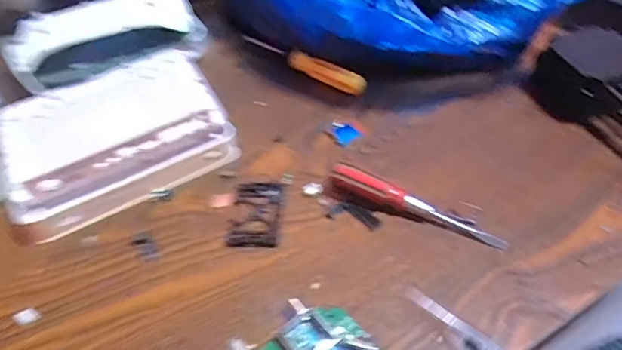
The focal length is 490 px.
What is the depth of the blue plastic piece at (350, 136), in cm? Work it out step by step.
Edge pixels: (338, 143), (359, 130)
Physical size across the line of sight ≈ 2.3 cm
Size in the image = √((359 - 338)² + (143 - 130)²) = 25 px
Distance = focal length × physical size / size in the image = 490 × 2.3 / 25 = 45.1 cm
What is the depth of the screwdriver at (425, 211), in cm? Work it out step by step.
Edge pixels: (330, 172), (504, 249)
Physical size across the line of sight ≈ 14.8 cm
Size in the image = √((504 - 330)² + (249 - 172)²) = 190 px
Distance = focal length × physical size / size in the image = 490 × 14.8 / 190 = 38.2 cm
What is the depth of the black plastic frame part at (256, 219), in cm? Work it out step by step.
Edge pixels: (255, 181), (255, 246)
Physical size across the line of sight ≈ 5.2 cm
Size in the image = 246 - 181 = 65 px
Distance = focal length × physical size / size in the image = 490 × 5.2 / 65 = 39.2 cm
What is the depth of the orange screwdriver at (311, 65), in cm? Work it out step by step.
Edge pixels: (241, 37), (366, 89)
Physical size across the line of sight ≈ 14.7 cm
Size in the image = √((366 - 241)² + (89 - 37)²) = 135 px
Distance = focal length × physical size / size in the image = 490 × 14.7 / 135 = 53.4 cm
